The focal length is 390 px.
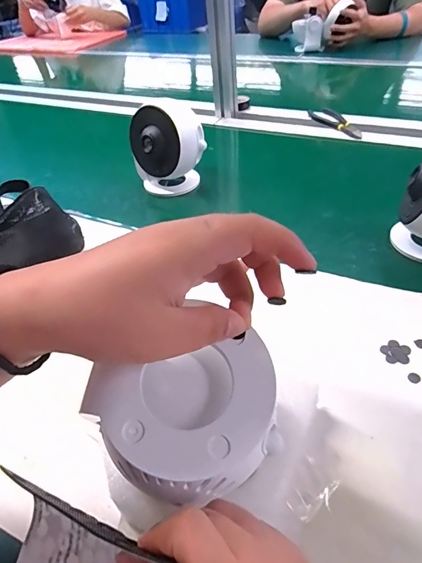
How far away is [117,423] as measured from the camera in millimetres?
193

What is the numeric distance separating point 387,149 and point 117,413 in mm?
684

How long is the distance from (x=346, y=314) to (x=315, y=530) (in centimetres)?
19.9

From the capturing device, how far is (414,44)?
4.319ft

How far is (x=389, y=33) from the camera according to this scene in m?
1.29

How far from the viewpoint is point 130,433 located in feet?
0.63

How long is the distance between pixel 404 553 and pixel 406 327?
0.20 m

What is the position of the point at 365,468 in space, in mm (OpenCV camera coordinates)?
(116, 139, 290)

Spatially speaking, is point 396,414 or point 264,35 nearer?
point 396,414

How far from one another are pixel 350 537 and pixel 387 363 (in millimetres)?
157

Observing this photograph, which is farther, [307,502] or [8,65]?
[8,65]

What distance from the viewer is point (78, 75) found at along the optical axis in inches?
76.62

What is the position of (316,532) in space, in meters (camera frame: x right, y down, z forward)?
(0.071, 0.168, 0.260)

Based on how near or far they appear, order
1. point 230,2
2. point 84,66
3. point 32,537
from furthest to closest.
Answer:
point 84,66, point 230,2, point 32,537

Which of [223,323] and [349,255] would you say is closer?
[223,323]

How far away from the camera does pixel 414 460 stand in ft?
0.95

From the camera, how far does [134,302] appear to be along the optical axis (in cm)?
16.5

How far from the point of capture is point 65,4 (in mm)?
1684

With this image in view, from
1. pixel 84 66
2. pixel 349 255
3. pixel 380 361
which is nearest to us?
pixel 380 361

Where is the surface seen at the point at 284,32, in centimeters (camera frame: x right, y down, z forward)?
(27.6, -93.3, 145.5)

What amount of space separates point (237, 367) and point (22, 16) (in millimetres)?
2186

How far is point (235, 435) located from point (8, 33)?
244.2cm

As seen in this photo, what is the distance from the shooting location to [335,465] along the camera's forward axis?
0.29 meters
